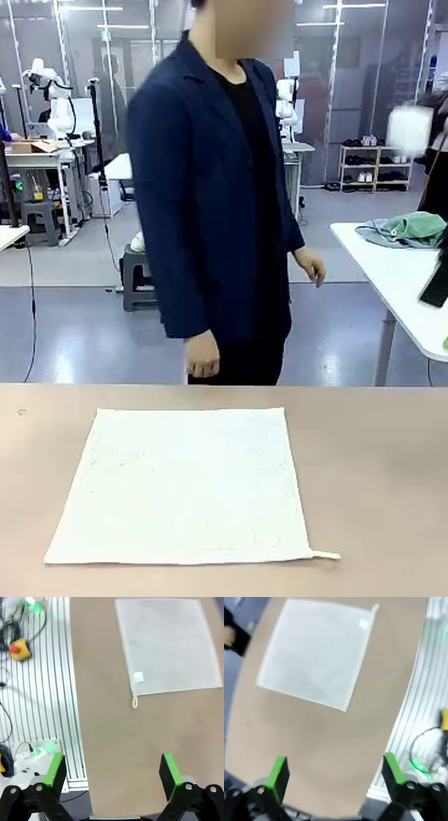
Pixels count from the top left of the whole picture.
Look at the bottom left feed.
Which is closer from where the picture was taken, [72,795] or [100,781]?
[100,781]

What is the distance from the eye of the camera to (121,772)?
1.716ft

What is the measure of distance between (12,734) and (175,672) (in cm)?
70.5

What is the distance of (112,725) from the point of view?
20.48 inches

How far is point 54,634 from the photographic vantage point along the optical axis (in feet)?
2.15

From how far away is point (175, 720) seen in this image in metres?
0.52

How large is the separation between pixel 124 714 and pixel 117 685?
9.1 centimetres

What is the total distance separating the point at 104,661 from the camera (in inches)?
20.36

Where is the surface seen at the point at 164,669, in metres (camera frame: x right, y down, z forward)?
(0.169, -0.127, 0.518)

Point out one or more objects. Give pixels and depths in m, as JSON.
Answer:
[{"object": "small label", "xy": [138, 676], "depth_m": 0.517}]

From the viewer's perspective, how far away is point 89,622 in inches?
20.25

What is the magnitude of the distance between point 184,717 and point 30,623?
0.75 m

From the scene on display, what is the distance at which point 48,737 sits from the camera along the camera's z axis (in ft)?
2.16

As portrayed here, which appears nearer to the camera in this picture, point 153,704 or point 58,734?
point 153,704

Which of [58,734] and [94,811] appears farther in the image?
[58,734]

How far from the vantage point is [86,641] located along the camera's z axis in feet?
1.69

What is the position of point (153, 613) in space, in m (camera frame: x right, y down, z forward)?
(0.146, -0.336, 0.517)

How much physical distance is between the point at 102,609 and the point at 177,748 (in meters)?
0.54
